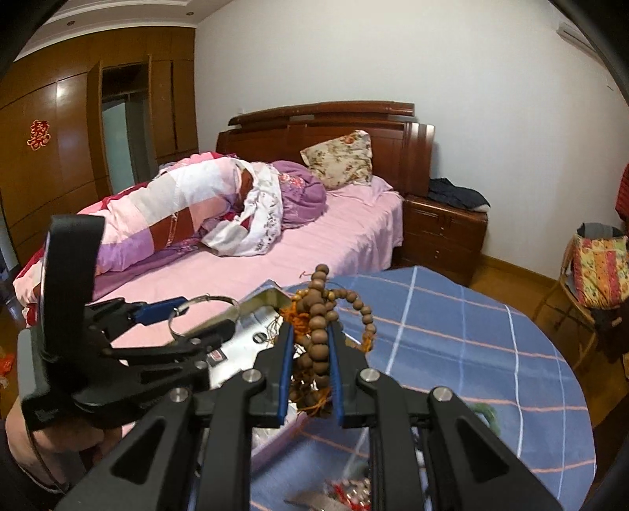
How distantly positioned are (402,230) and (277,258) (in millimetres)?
884

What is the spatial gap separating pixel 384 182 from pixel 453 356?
136.4cm

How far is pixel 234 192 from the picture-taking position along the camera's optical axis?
86.2cm

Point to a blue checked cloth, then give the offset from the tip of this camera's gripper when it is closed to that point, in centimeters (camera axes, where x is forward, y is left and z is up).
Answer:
(472,346), offset (12.1, -21.7, -6.6)

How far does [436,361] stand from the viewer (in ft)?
0.801

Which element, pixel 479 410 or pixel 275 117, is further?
pixel 275 117

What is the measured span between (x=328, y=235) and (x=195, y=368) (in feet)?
2.716

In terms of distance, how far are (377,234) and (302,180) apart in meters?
0.409

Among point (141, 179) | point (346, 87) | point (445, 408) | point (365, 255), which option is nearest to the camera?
point (445, 408)

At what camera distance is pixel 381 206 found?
3.867 feet

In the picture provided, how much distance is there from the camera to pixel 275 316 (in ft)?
1.048

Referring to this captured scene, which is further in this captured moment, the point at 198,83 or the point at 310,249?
the point at 198,83

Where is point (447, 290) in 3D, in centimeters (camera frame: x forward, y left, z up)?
(34.7, -23.0, -3.6)

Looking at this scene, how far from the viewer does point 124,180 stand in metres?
2.498

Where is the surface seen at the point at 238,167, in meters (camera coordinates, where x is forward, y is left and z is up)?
(0.901, 0.279, 0.415)

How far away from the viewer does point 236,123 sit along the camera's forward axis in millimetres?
1991

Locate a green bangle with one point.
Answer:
(486,413)

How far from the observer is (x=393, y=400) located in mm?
61

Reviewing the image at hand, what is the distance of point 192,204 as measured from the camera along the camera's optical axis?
718 millimetres
